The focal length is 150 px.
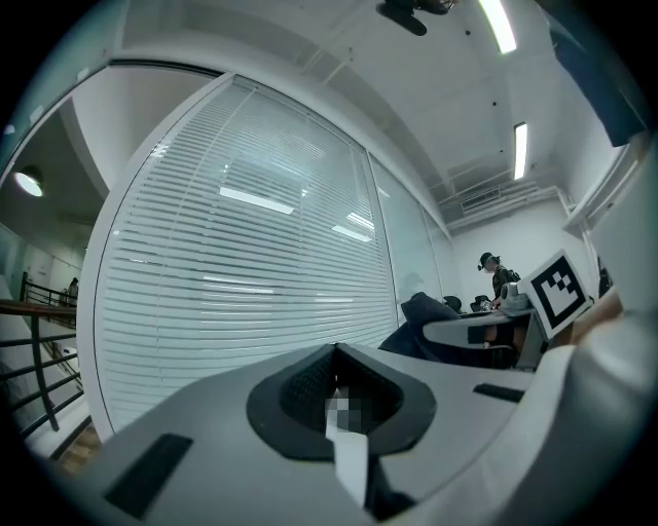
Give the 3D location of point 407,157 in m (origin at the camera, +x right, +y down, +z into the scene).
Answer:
(1.220, -1.698, 2.057)

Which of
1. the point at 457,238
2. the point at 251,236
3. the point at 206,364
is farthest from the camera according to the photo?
the point at 457,238

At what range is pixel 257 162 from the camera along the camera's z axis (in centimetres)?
47.8

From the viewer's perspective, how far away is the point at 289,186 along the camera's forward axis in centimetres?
54.6

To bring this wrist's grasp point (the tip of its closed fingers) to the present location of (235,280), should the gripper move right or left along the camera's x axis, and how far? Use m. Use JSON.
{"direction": "left", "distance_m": 0.256}

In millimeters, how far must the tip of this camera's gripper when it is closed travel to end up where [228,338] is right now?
353

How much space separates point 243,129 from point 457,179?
129.28 inches

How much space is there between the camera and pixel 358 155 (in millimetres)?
1018

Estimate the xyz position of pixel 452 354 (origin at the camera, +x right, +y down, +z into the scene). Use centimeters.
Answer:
(13.7, 10.4, 13.3)

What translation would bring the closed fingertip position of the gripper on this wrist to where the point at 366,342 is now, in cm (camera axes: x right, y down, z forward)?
(13.7, 27.7, 48.2)

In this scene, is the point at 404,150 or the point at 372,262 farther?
the point at 404,150

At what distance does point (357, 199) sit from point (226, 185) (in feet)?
2.097

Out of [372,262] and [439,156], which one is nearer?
[372,262]

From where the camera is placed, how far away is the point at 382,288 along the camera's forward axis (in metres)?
0.758

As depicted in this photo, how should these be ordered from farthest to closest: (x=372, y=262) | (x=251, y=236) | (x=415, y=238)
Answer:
(x=415, y=238)
(x=372, y=262)
(x=251, y=236)

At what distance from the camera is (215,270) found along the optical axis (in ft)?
1.097

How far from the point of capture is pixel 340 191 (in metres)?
0.742

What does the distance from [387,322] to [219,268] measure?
28.58 inches

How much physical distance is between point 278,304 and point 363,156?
1.225m

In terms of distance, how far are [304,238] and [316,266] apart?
4.15 inches

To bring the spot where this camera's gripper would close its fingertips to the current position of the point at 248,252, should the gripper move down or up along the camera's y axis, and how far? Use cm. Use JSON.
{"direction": "up", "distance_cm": 8.4}

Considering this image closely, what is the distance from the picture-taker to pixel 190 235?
0.307 meters

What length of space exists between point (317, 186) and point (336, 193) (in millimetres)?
116

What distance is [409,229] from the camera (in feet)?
3.969

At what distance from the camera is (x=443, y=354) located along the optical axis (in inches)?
5.58

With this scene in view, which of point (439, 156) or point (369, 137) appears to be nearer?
point (369, 137)

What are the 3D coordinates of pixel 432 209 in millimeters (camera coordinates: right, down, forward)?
(1580, -851, 2109)
